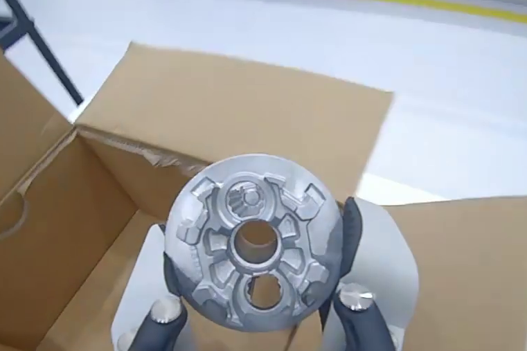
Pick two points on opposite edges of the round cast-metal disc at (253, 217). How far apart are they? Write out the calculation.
True size ≈ 5.5 cm
Edges: (253, 154), (253, 331)
Apparent size = 331 - 154 = 177 px
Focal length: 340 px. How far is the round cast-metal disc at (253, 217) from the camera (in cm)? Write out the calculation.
Depth = focal length · true size / apparent size = 340 · 5.5 / 177 = 10.6 cm
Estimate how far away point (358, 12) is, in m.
1.844
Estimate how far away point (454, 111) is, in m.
1.370
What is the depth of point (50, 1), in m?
2.446
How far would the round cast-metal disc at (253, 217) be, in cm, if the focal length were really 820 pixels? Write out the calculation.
Depth = focal length · true size / apparent size = 820 · 5.5 / 177 = 25.5 cm
